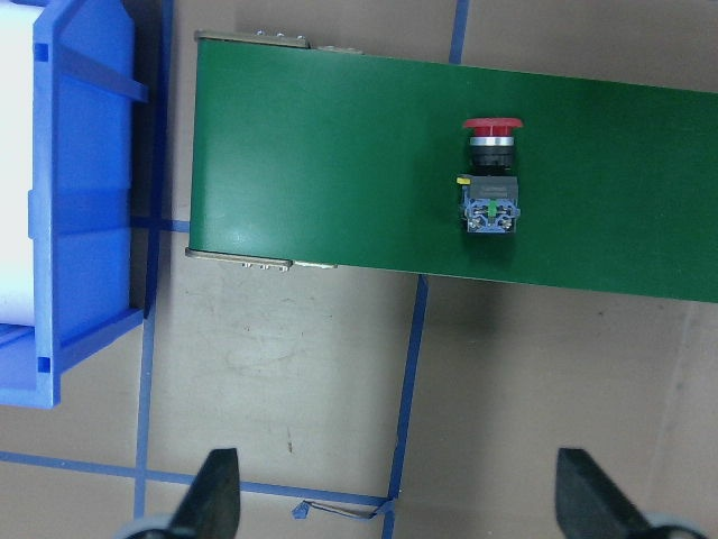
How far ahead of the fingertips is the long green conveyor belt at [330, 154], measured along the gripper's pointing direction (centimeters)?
23.2 centimeters.
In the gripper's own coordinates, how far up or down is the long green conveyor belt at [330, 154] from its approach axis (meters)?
Up 0.117 meters.
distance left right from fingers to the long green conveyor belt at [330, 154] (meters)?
Left 0.037 meters.
